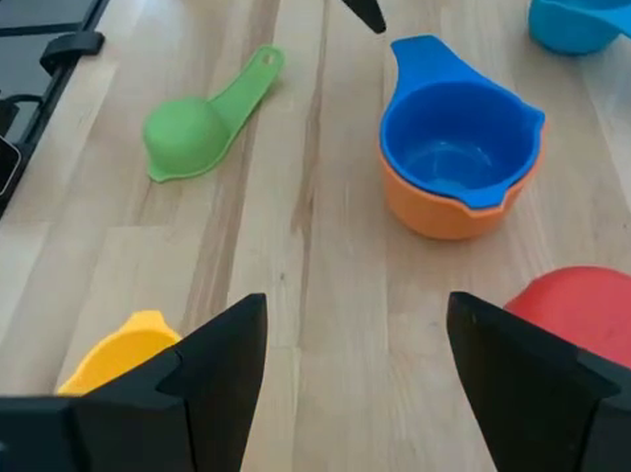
Operator: If the orange cup at column 434, row 214 were reflected across the gripper in the camera view, which side of the gripper would it end up on, right or left?
Robot: left
Operator: To close the gap between the blue cup at column 578, row 23 and the orange cup at column 434, row 214 by moving only the orange cup at column 434, row 214, which way should the arm slide it in the image, right or left?
Robot: right
Operator: If the image is split into two equal columns numbered 0 and 1 from the right, which holds the blue cup at column 578, row 23, column 0 or column 1?
Robot: column 0
Operator: In a Cartesian frame with y pointing up over the image, would subtracting the y of the orange cup at column 434, row 214 from the y of the blue cup at column 578, row 23 give a negative or positive number?
Robot: positive
